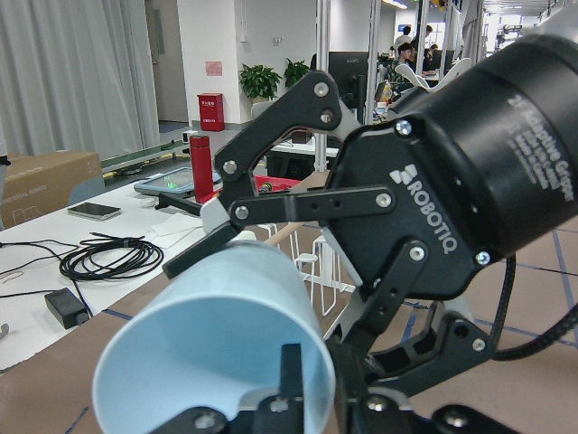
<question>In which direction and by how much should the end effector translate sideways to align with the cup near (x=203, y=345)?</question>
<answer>Left 54 millimetres.</answer>
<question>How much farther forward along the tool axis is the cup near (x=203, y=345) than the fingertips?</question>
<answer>About 35 millimetres.</answer>
